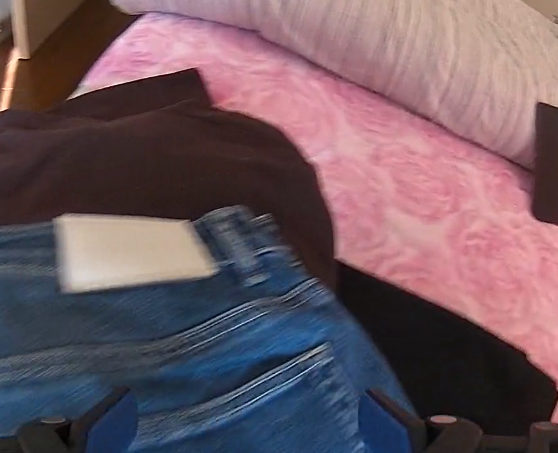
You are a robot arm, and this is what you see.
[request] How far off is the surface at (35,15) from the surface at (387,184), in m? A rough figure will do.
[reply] 1.37 meters
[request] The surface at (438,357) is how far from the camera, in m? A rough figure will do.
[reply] 0.39 meters
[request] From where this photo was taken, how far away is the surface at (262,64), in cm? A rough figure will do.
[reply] 63 centimeters
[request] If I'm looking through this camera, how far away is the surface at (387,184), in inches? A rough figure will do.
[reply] 22 inches
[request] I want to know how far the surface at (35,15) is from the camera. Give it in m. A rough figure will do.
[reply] 1.33 meters
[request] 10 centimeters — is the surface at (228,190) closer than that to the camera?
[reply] no
